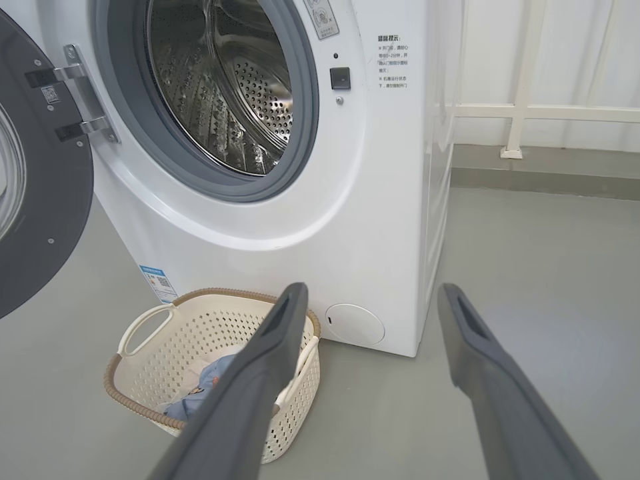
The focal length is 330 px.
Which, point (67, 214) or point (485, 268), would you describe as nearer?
point (67, 214)

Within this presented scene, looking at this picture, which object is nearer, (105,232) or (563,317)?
(563,317)

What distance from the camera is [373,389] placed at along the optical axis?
0.53 metres

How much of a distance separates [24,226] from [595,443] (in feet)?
2.70

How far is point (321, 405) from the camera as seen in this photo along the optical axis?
1.733ft

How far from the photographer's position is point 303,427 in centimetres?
50.3

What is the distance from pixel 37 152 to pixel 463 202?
0.97 metres

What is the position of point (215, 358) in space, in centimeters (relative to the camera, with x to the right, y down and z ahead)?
(-17.8, 20.3, 59.3)

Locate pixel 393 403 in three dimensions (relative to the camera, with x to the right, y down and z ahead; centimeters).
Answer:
(11.3, 25.5, 50.8)

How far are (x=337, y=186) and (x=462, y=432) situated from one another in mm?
390

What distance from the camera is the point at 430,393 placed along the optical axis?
511 millimetres

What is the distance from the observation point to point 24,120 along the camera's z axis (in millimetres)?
444

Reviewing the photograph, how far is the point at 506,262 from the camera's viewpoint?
2.427 feet

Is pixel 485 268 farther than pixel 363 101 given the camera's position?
Yes

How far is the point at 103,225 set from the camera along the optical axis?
3.968 ft

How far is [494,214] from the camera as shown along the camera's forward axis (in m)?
0.92

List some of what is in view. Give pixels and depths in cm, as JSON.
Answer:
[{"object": "white railing", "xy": [602, 113], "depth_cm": 88.1}]

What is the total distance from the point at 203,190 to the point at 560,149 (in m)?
1.19
